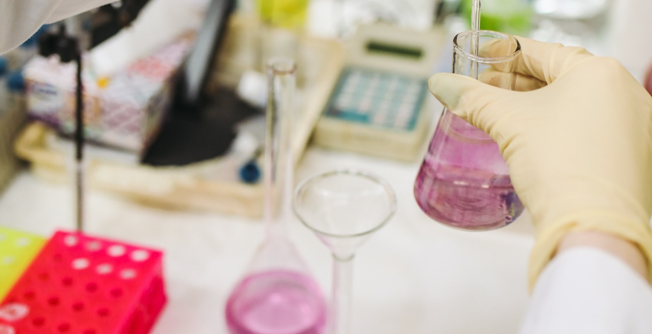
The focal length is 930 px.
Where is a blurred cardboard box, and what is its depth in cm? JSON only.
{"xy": [108, 98], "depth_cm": 94.9}
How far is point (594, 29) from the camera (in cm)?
127.1
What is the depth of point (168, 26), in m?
1.076
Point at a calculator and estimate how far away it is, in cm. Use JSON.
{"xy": [383, 94], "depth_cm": 108.3}
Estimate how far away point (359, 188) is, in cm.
75.9
